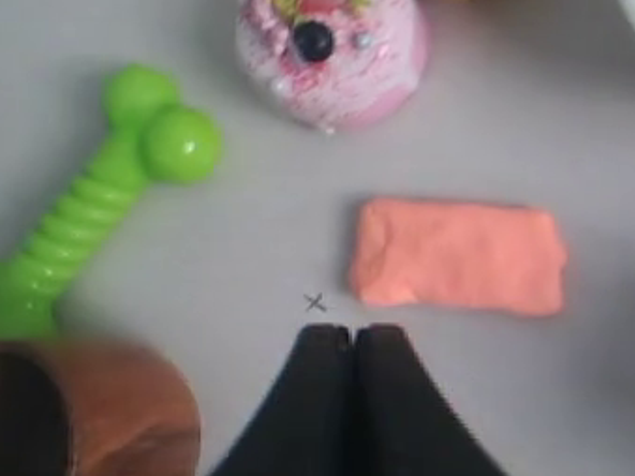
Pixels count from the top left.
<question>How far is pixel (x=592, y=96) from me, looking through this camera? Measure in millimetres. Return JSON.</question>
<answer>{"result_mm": 316}</answer>
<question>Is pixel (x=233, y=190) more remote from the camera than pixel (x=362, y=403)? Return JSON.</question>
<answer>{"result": true}</answer>
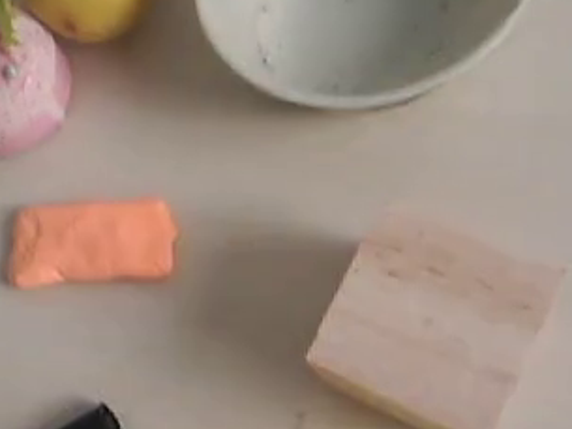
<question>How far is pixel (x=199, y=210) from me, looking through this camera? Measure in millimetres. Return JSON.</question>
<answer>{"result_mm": 389}</answer>
